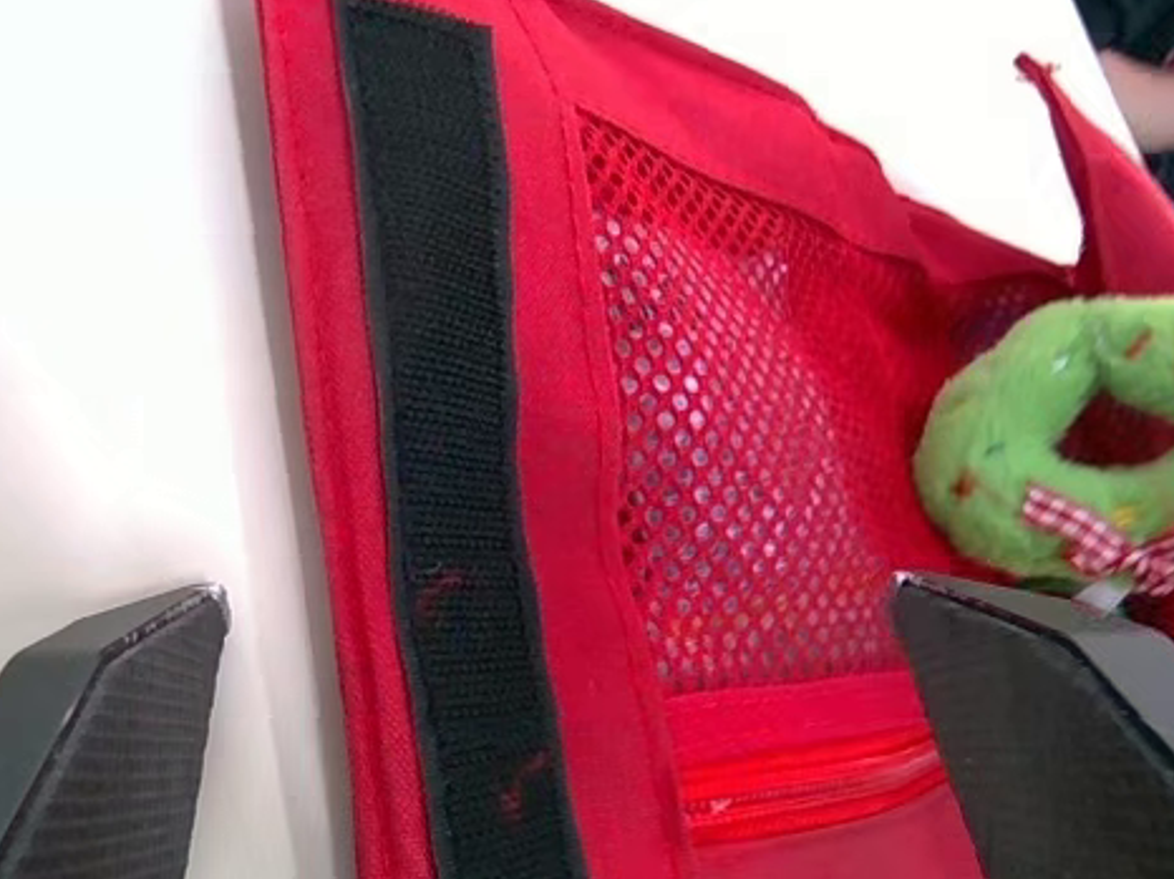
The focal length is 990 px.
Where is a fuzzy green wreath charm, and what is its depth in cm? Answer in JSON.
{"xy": [1162, 522], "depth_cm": 18.3}
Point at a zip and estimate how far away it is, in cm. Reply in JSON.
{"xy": [837, 782], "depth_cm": 15.0}
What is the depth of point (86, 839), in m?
0.07
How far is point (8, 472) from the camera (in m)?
0.09
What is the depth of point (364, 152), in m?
0.12
